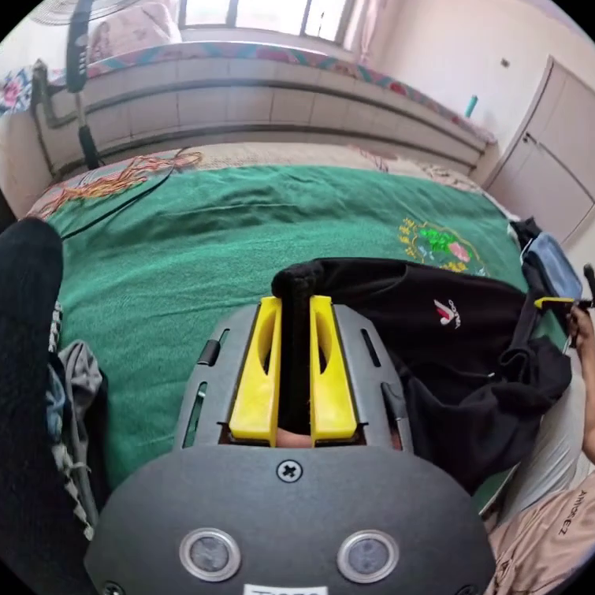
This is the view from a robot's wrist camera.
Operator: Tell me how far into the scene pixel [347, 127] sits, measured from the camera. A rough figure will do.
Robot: Somewhere near 127 centimetres.
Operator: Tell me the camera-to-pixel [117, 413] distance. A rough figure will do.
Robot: It's roughly 20 centimetres from the lens.
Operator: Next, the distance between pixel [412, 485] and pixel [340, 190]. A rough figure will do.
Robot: It comes to 62 centimetres.
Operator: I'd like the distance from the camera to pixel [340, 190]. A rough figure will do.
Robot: Maybe 55 centimetres.
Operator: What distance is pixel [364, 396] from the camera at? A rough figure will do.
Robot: Maybe 7 centimetres.
